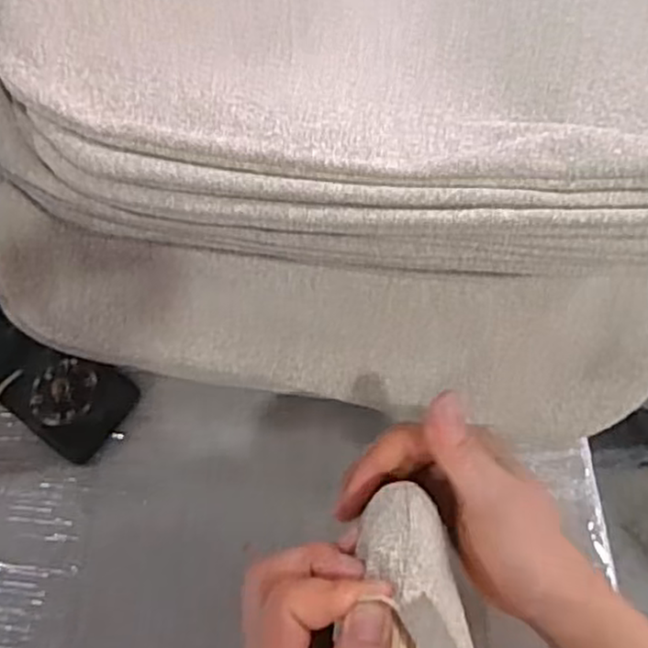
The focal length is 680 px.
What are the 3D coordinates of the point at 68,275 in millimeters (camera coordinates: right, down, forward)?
(-160, -33, 433)

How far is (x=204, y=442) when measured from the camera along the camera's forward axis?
60.7 centimetres

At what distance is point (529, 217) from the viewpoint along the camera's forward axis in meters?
0.318

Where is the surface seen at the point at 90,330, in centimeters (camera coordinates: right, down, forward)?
(-14.8, 0.1, 44.5)

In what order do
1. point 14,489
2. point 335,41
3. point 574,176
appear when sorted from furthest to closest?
point 14,489 → point 335,41 → point 574,176

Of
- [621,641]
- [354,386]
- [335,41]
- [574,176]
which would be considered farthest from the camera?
[354,386]

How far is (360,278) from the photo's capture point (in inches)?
17.43

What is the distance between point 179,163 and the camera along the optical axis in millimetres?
334

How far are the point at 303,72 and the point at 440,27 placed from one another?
9.4 cm

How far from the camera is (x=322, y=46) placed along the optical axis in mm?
405

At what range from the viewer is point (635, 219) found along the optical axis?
1.043ft

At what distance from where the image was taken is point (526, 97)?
0.361 meters

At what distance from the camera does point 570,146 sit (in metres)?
0.325

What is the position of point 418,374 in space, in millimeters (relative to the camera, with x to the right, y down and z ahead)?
(65, 30, 472)

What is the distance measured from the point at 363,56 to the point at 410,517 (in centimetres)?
26.3

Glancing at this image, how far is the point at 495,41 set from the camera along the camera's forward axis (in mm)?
385

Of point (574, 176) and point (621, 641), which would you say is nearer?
point (574, 176)

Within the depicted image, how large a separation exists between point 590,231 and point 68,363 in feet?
1.568

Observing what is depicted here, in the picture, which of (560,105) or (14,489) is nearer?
(560,105)

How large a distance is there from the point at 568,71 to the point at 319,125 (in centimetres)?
14.1

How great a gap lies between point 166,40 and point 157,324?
18.0 cm
